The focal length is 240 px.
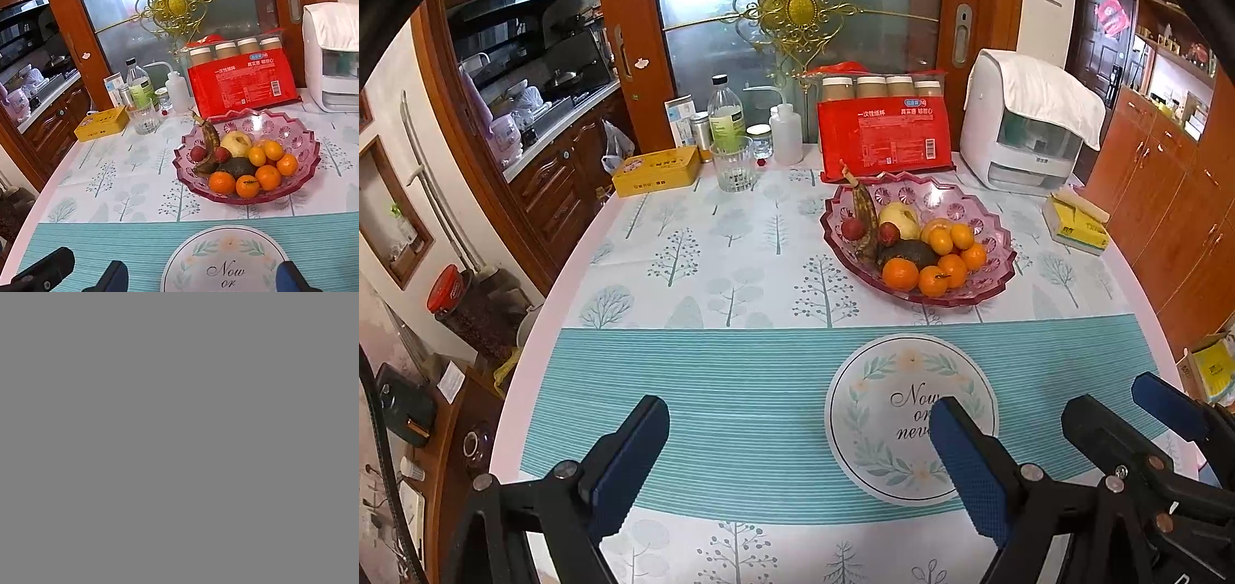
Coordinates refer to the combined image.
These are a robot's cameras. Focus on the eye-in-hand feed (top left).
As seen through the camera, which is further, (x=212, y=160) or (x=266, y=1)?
(x=266, y=1)

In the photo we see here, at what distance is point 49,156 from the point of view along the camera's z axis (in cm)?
154.0

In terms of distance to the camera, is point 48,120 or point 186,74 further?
point 48,120

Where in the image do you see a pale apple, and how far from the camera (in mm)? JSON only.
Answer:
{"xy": [238, 143], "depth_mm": 466}

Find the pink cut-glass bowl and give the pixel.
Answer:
(295, 137)

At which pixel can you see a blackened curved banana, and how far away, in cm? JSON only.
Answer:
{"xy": [211, 148], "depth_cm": 49.2}

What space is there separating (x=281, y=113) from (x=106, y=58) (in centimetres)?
65.2

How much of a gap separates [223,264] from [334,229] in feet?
0.643

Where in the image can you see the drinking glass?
(144, 120)

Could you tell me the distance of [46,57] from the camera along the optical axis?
2.130 metres

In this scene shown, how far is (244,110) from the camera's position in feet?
1.782

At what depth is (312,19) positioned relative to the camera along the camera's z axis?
45.8cm

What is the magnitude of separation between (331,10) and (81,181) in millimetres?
784

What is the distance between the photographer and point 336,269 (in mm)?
269

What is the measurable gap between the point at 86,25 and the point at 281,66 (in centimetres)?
65.5

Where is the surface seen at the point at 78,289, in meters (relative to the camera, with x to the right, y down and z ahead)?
(-0.198, 0.254, 0.364)

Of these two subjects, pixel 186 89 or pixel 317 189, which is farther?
pixel 186 89

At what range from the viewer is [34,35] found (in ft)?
6.512

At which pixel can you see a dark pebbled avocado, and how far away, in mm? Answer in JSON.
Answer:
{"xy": [234, 166], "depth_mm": 425}

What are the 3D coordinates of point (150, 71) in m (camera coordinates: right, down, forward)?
(-0.098, -0.250, 0.774)

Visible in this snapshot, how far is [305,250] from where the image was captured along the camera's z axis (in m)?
0.310

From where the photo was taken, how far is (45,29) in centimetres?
207.7
